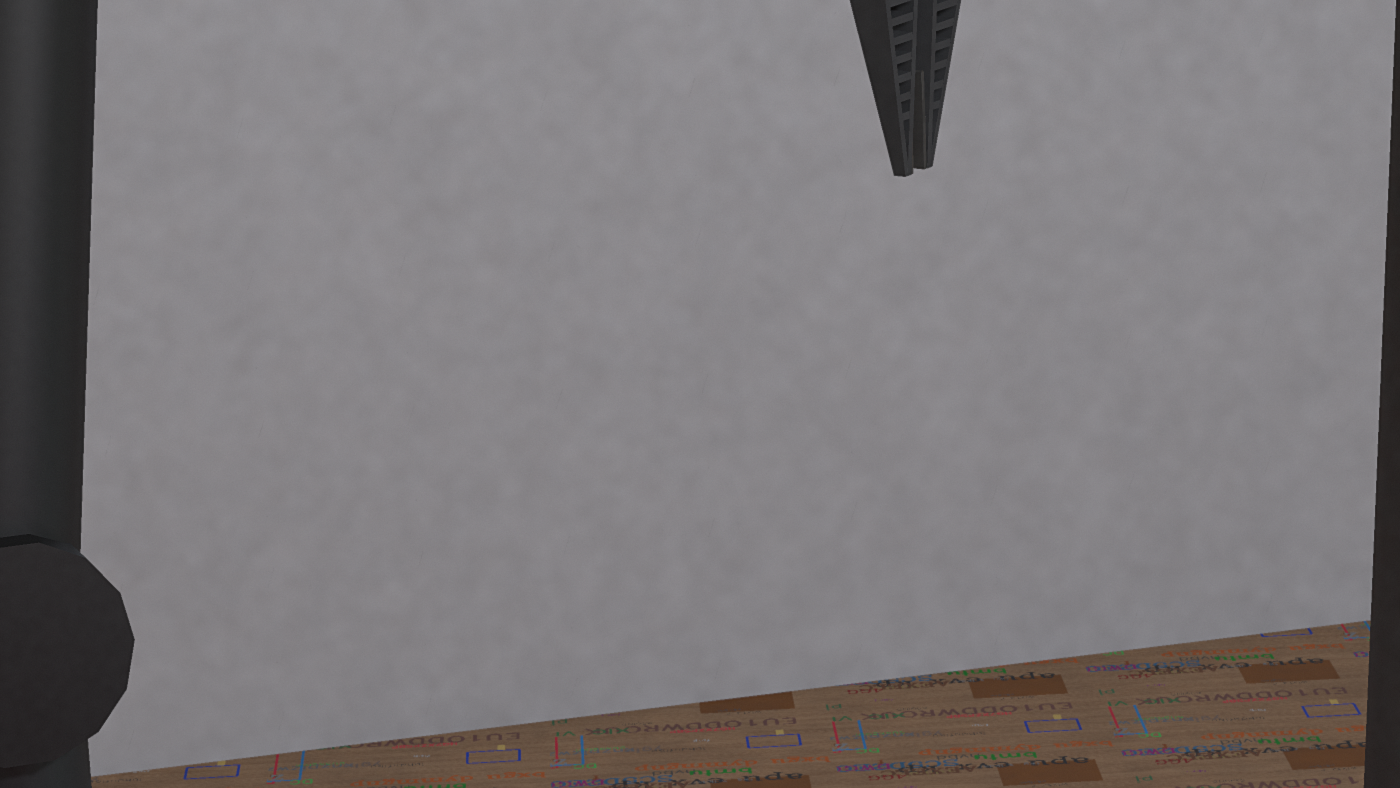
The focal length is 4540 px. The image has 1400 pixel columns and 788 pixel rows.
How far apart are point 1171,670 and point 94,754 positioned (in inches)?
42.61

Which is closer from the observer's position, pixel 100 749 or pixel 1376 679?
pixel 1376 679

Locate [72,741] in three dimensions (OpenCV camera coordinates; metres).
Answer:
(-0.215, 0.119, 1.560)

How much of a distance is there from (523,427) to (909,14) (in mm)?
2629

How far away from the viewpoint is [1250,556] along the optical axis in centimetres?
468.0

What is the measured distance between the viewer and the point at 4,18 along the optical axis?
1513 mm

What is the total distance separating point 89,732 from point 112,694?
0.015 m

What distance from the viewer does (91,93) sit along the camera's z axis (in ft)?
5.062

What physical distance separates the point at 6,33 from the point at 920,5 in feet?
1.545

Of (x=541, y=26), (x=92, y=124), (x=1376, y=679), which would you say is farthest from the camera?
(x=541, y=26)

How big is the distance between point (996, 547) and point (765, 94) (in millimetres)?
534

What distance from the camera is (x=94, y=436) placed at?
14.238 feet

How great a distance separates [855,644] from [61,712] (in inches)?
120.44

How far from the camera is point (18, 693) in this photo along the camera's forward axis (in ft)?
5.081

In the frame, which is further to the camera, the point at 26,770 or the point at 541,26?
the point at 541,26

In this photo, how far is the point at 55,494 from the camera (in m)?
1.557

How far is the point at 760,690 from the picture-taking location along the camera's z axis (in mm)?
4573

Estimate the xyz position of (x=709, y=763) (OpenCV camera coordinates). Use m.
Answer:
(0.009, 0.355, 4.369)

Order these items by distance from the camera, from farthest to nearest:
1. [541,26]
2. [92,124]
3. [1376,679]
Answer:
1. [541,26]
2. [92,124]
3. [1376,679]

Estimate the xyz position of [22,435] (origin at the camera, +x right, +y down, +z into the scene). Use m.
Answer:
(-0.230, 0.014, 1.544)

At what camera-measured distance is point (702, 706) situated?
4.545 meters

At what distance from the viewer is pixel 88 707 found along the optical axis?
5.116ft

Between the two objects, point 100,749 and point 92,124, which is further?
point 100,749
